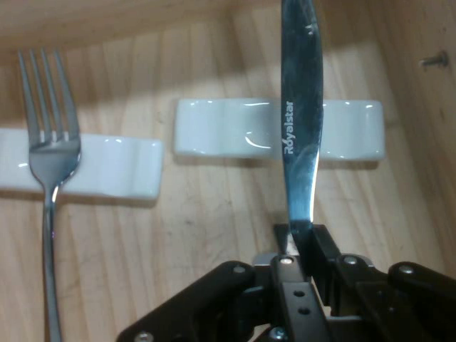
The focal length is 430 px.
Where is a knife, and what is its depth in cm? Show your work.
Location: (301, 122)
Edge pixels: (281, 136), (320, 136)
Apparent size = 320 - 281 = 39 px
True size ≈ 1.6 cm
Depth = focal length · true size / apparent size = 430 · 1.6 / 39 = 17.6 cm
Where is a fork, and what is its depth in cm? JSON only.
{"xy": [49, 142], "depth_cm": 25.4}
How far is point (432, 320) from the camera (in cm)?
12.2
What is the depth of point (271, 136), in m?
0.25
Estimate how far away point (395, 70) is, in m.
0.26
